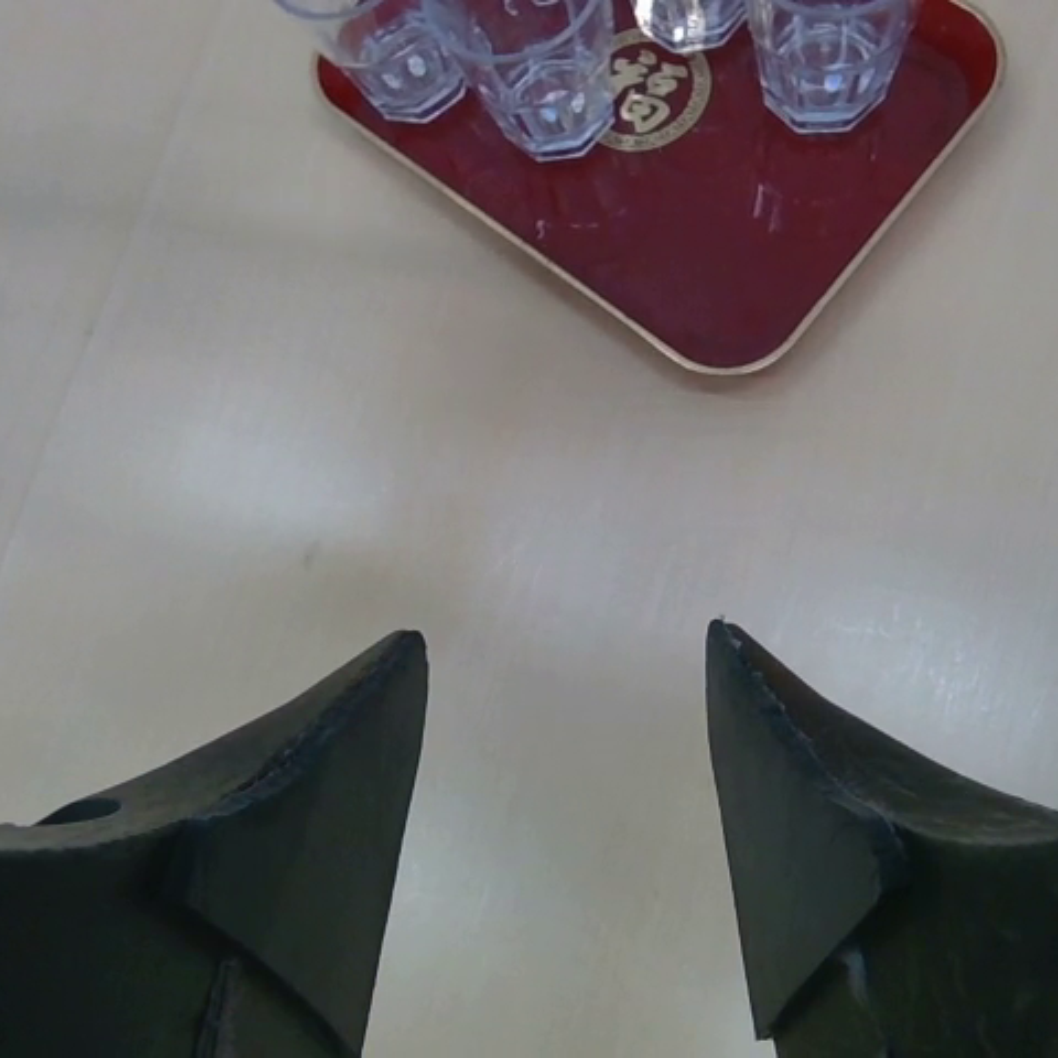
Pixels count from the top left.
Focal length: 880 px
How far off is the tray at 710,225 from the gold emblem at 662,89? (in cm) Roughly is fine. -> 6 centimetres
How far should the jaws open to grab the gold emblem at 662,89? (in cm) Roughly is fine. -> 4 centimetres
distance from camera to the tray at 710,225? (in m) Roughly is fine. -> 0.33 metres
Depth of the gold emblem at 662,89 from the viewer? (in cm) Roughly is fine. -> 34 centimetres
